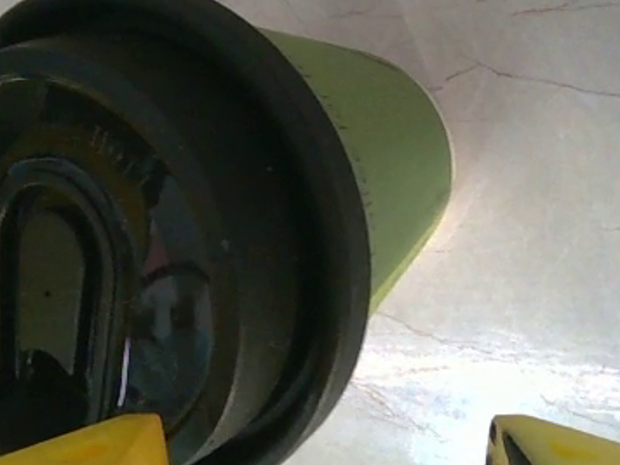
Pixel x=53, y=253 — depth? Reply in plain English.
The depth is 108 mm.

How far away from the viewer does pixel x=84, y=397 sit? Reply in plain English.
I'd say 111 mm.

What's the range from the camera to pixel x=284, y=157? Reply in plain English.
The depth is 97 mm.

